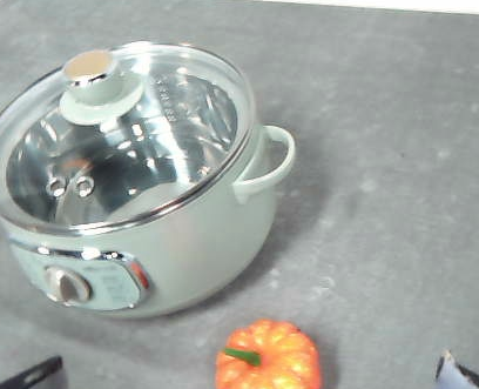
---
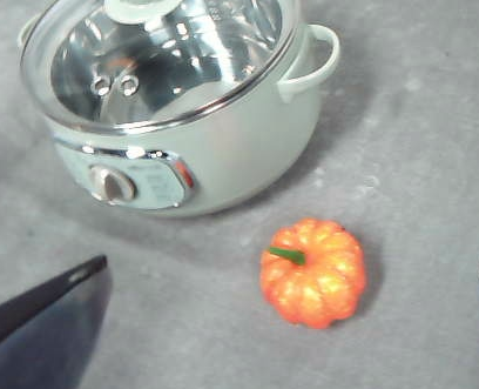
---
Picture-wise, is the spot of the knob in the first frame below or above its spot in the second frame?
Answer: below
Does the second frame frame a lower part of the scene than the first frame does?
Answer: yes
